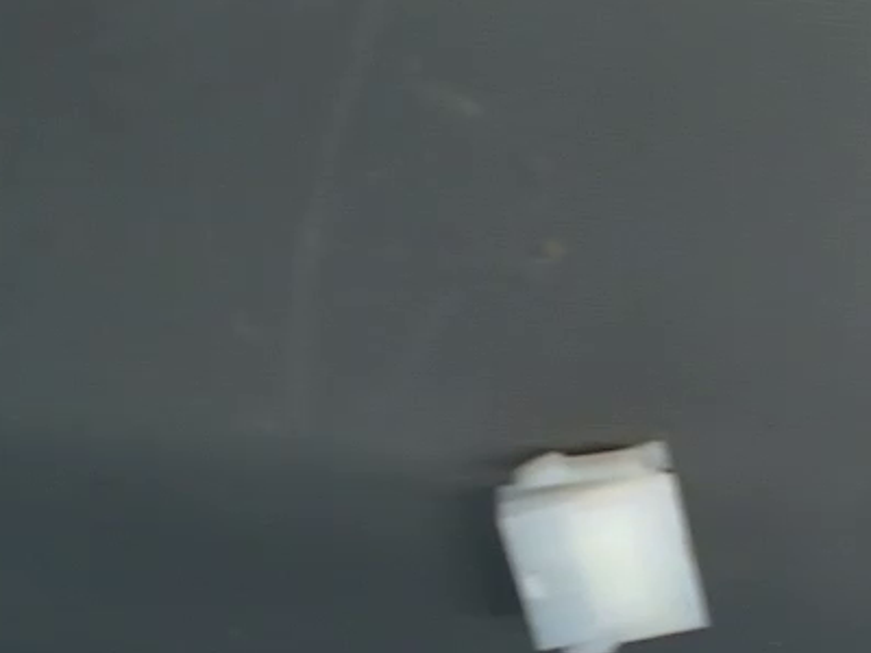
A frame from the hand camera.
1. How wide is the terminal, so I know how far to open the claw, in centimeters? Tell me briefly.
The terminal: about 2.5 centimetres.
